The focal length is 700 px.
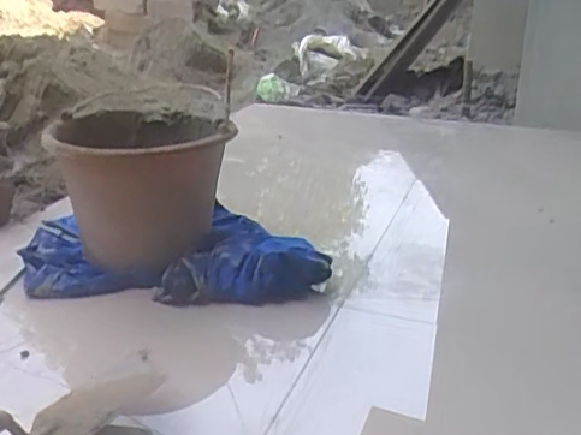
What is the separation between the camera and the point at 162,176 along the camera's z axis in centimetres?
99.9

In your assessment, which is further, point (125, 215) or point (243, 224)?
point (243, 224)

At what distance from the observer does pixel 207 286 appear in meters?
0.910

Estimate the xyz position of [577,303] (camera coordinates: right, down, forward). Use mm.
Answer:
(489, 146, 1217)

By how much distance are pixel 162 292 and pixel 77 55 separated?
1.959 m

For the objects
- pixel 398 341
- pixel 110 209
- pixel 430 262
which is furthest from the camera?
pixel 430 262

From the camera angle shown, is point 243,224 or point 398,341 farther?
point 243,224

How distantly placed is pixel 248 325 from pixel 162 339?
0.112 meters

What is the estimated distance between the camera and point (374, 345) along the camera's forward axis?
87.4 cm

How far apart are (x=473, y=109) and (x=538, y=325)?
1.136 meters

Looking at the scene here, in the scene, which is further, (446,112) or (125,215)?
(446,112)

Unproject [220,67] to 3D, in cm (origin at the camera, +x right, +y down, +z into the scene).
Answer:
(-28.6, -61.4, 285.8)

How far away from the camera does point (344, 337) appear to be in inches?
34.90

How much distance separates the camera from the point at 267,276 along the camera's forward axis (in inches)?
35.78

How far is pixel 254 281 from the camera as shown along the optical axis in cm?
91.2

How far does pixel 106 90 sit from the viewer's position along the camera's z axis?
2677 mm

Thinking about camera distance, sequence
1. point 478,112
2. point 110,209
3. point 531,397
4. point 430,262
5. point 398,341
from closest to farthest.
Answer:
1. point 398,341
2. point 110,209
3. point 430,262
4. point 531,397
5. point 478,112

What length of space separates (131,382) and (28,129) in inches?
68.50

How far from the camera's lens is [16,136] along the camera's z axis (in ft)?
7.239

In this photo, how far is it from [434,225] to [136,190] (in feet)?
1.757

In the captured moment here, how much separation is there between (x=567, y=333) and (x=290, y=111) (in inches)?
48.61

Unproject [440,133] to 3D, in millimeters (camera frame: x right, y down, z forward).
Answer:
(435, -242, 2051)

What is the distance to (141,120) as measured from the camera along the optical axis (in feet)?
3.778
